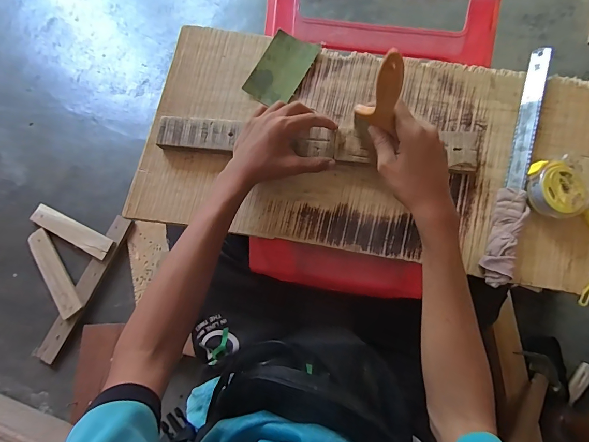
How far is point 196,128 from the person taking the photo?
43.7 cm

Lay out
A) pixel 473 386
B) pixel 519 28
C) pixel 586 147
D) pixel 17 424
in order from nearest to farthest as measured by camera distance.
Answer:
1. pixel 473 386
2. pixel 586 147
3. pixel 17 424
4. pixel 519 28

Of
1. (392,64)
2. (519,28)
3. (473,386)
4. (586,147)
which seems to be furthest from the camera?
(519,28)

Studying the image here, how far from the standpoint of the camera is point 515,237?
0.390 metres

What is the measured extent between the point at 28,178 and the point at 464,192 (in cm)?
90.1

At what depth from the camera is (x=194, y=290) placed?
342 mm

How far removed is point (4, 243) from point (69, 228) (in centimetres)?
15.5

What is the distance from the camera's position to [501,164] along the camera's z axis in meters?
0.426

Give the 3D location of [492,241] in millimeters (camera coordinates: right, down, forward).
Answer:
(234, 25, 401)

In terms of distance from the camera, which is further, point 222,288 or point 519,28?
point 519,28

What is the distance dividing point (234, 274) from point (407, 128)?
32.1cm

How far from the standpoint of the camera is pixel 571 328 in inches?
25.93

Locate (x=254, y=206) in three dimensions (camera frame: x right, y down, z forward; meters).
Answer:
(-0.051, -0.018, 0.437)

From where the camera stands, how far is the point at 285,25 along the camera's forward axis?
498mm

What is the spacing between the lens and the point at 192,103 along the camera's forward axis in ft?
1.519

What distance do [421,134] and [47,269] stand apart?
0.754 m

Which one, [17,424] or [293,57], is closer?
[293,57]

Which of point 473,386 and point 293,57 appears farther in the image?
point 293,57

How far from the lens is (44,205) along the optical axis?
0.733 m

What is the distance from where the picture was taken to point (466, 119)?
439 mm

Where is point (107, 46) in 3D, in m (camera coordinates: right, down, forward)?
(-0.496, -0.464, 0.903)

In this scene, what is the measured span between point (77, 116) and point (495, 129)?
880mm

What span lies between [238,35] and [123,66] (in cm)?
56.4
